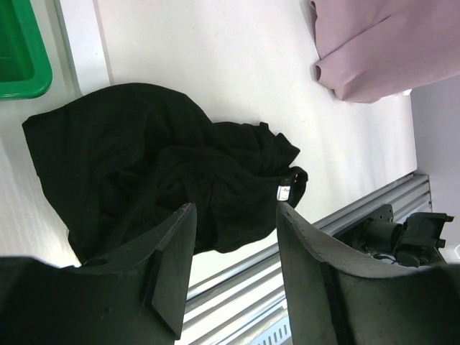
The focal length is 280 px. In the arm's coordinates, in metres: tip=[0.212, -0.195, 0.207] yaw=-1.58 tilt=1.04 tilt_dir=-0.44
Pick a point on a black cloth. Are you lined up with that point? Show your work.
Black cloth: at (130, 152)
Where the gripper would land if lowered straight down: (151, 197)
Offset right in the picture ≈ -0.020 m
Offset up in the picture ≈ 0.040 m
Picture right, in the arm's axes = (cos(yaw), sin(yaw)) = (cos(-1.58), sin(-1.58)) = (-0.009, -1.000)
Picture up, in the arm's axes = (-sin(yaw), cos(yaw)) = (1.000, -0.009)
Move = offset right × picture right + offset up × picture up = -0.020 × (-0.009, -1.000) + 0.040 × (1.000, -0.009) = (0.040, 0.020) m
New position = tip + move = (0.212, -0.195) + (0.040, 0.020) = (0.252, -0.175) m
Length of the move = √(0.040² + 0.020²) = 0.045 m
Lined up (within 0.02 m)? 0.045 ≥ 0.02, so no
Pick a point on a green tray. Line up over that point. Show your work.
Green tray: at (23, 42)
Where the gripper would land if lowered straight down: (151, 197)
Offset right in the picture ≈ -0.100 m
Offset up in the picture ≈ 0.118 m
Picture right, in the arm's axes = (cos(yaw), sin(yaw)) = (cos(-1.58), sin(-1.58)) = (-0.009, -1.000)
Picture up, in the arm's axes = (-sin(yaw), cos(yaw)) = (1.000, -0.009)
Move = offset right × picture right + offset up × picture up = -0.100 × (-0.009, -1.000) + 0.118 × (1.000, -0.009) = (0.119, 0.099) m
New position = tip + move = (0.212, -0.195) + (0.119, 0.099) = (0.331, -0.096) m
Length of the move = √(0.119² + 0.099²) = 0.155 m
Lined up before moving (within 0.02 m)? 0.155 ≥ 0.02, so no
